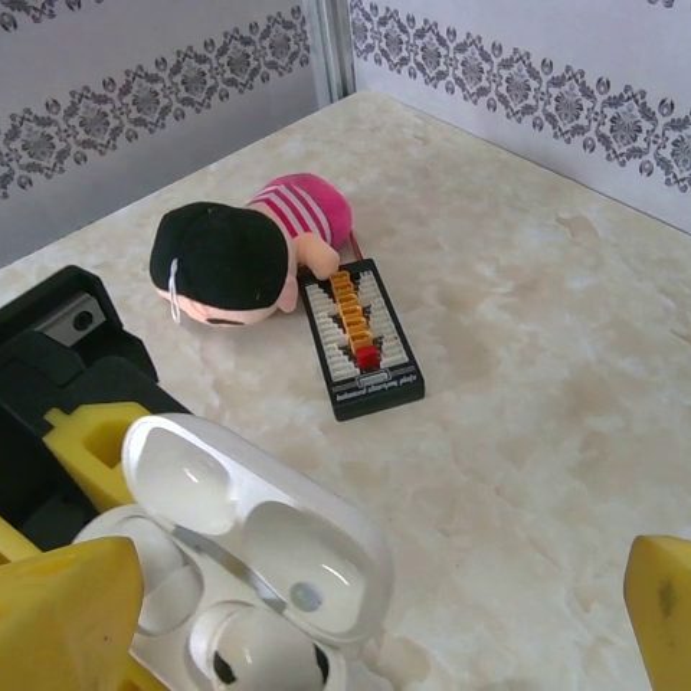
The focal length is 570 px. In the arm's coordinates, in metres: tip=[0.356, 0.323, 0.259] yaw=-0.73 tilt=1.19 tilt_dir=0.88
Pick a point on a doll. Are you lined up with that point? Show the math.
Doll: pixel (225, 262)
Where the gripper would land, going straight down: (384, 565)
Gap right in the picture ≈ -0.123 m
Gap up in the picture ≈ 0.281 m
Picture right, in the arm's axes = (cos(yaw), sin(yaw)) = (cos(-0.73), sin(-0.73)) = (0.745, -0.667)
Picture up, in the arm's axes = (-sin(yaw), cos(yaw)) = (0.667, 0.745)
Move = gap right × picture right + gap up × picture up = -0.123 × (0.745, -0.667) + 0.281 × (0.667, 0.745) = (0.096, 0.291) m
New position = tip + move = (0.356, 0.323) + (0.096, 0.291) = (0.452, 0.614) m
Distance to move = √(0.096² + 0.291²) = 0.306 m
Lined up (within 0.02 m)? 0.306 ≥ 0.02, so no
